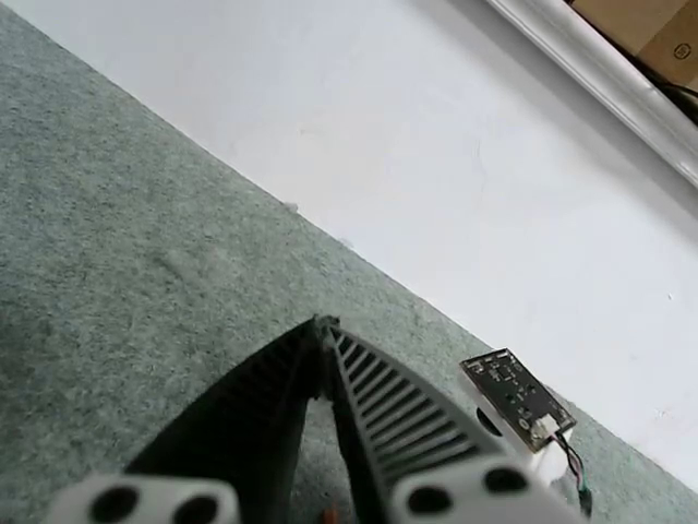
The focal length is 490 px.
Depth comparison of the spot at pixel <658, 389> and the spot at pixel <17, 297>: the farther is the spot at pixel <658, 389>.
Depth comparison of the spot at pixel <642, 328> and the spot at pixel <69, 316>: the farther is the spot at pixel <642, 328>.
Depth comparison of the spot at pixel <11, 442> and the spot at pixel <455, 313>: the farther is the spot at pixel <455, 313>.
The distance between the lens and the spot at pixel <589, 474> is 17.8 inches.
